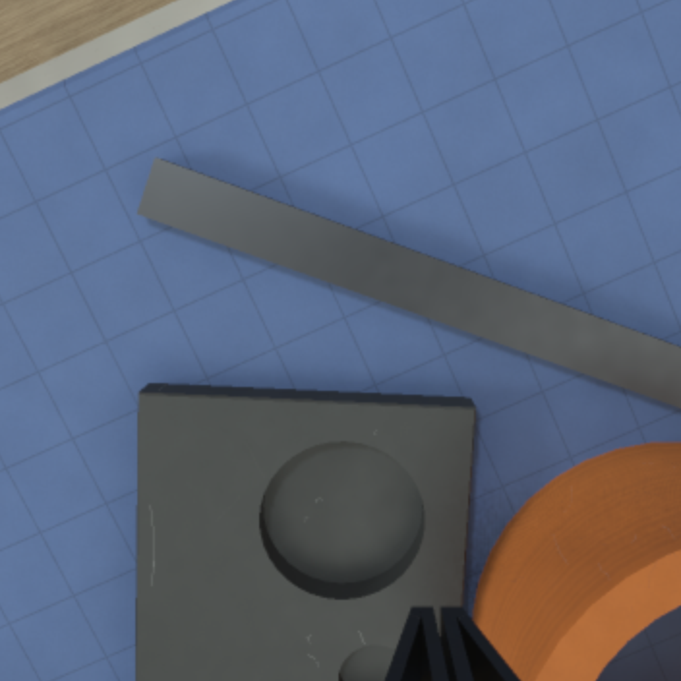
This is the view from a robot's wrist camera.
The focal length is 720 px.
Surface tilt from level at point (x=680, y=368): 0 degrees
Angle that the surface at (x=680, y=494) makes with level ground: 90 degrees
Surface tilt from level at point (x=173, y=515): 0 degrees
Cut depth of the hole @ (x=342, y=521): 8 mm
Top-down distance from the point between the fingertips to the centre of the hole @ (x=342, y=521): 20 mm
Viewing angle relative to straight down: 11 degrees
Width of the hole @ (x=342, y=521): 39 mm
